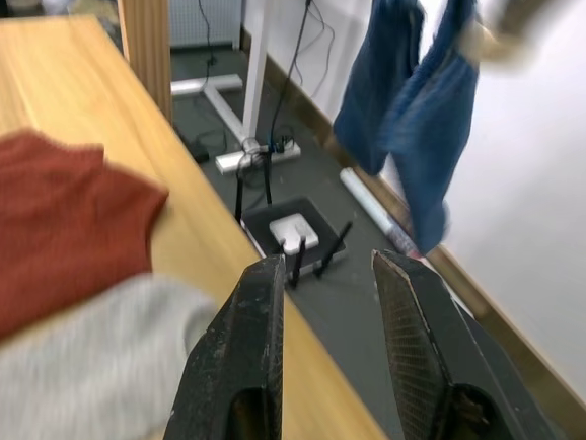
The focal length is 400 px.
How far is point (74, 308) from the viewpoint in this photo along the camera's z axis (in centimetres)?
23.5

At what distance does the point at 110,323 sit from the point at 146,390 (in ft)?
0.153

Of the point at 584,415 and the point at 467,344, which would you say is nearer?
the point at 467,344

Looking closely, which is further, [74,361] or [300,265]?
[300,265]

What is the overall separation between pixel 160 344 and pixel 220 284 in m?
0.061

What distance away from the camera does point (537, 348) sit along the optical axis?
98.1 centimetres

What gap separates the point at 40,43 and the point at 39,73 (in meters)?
0.059

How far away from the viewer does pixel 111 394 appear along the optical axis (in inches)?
7.90

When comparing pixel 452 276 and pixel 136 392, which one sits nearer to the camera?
pixel 136 392

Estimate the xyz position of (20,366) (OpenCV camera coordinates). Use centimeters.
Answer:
(-14.7, 7.9, 21.1)

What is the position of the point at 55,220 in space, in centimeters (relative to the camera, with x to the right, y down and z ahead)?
(-16.7, 0.0, 27.7)

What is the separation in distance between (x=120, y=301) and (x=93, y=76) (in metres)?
0.276

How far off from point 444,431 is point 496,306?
1.122 meters

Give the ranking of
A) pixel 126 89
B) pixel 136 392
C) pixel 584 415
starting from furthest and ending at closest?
pixel 584 415 > pixel 126 89 > pixel 136 392

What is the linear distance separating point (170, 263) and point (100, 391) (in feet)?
0.300

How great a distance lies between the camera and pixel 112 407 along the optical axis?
0.648ft

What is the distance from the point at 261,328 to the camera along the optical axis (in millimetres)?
68

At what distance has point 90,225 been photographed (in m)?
0.273

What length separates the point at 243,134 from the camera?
1373 mm

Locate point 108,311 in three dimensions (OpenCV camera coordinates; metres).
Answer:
(-0.107, 0.054, 0.229)

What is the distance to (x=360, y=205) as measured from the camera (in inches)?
50.30

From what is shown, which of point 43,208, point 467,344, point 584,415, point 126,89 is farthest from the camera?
point 584,415

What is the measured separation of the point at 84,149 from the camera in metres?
0.325
